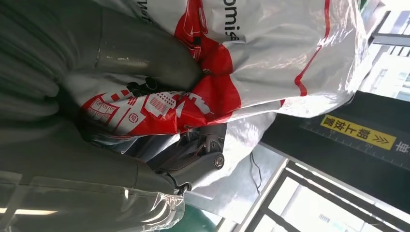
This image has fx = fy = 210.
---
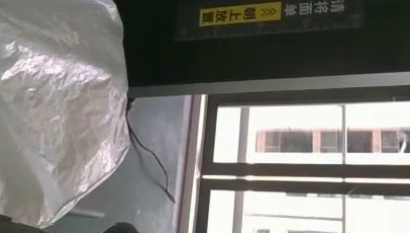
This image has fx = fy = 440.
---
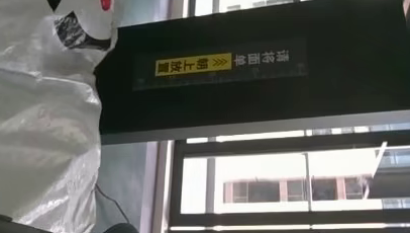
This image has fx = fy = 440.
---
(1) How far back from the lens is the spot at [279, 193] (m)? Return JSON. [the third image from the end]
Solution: {"result_m": 2.64}
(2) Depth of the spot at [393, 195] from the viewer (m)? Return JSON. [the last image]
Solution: {"result_m": 2.76}
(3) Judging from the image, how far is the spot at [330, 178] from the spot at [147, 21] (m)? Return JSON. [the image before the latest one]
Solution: {"result_m": 2.55}
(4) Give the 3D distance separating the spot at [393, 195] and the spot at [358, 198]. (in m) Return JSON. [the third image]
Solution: {"result_m": 0.21}
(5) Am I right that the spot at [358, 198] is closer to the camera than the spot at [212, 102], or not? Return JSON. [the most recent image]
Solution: {"result": false}
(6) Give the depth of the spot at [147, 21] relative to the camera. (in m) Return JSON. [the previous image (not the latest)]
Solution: {"result_m": 0.51}
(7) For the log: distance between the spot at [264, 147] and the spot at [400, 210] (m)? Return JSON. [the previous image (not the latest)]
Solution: {"result_m": 0.94}
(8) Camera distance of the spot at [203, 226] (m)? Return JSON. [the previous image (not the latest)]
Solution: {"result_m": 2.96}
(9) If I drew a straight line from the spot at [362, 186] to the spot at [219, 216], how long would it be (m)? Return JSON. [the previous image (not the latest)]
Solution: {"result_m": 0.95}
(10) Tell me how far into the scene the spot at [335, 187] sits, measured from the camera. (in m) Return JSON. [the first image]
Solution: {"result_m": 2.39}
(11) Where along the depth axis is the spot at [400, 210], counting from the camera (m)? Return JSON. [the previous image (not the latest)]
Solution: {"result_m": 2.64}
